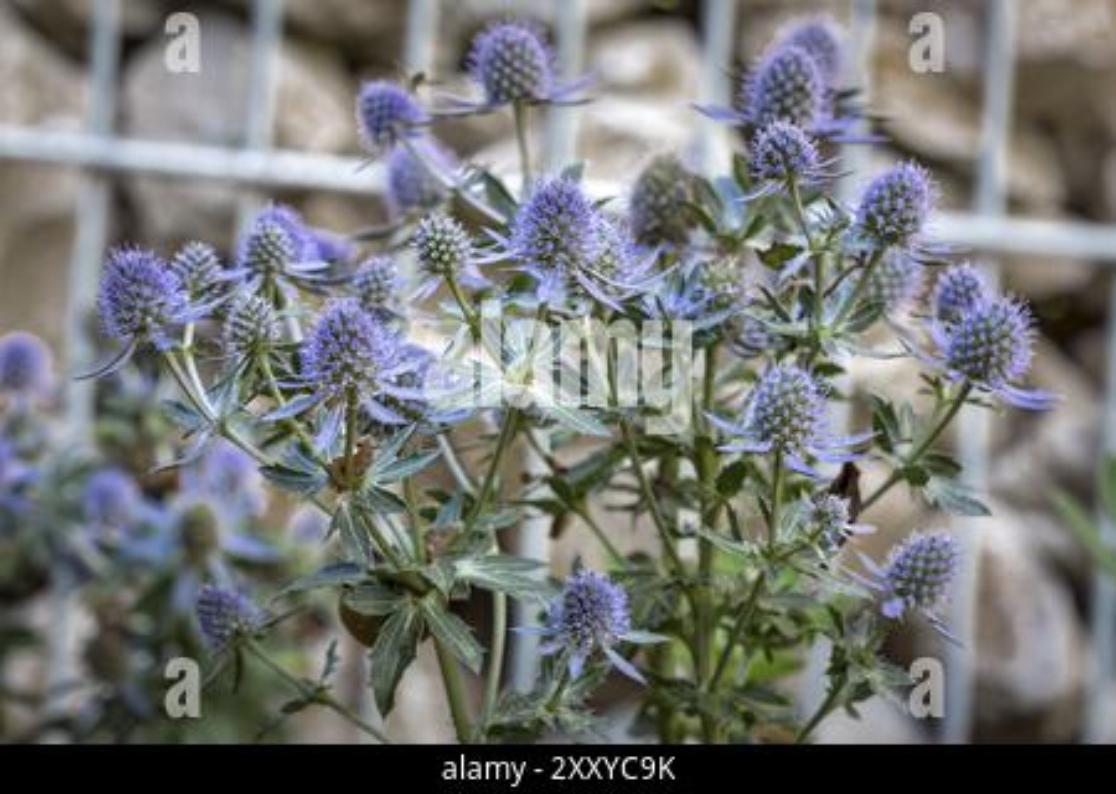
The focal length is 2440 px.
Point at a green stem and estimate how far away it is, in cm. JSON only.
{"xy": [318, 695], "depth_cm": 99.6}
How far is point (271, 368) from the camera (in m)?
0.953
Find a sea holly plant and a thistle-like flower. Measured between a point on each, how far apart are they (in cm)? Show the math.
Sea holly plant: pixel (606, 408), depth ≈ 91.6 cm
Thistle-like flower: pixel (789, 423), depth ≈ 90.8 cm
Difference in the image plane ≈ 6.8 cm
Depth difference = 91.6 - 90.8 = 0.8 cm
Straight-line distance = √(difference in the image plane² + depth difference²) = √(6.8² + 0.8²) = 6.8 cm
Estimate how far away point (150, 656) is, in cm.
143.4
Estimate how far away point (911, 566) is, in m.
0.961
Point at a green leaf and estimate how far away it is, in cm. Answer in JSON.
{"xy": [395, 653], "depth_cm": 90.7}
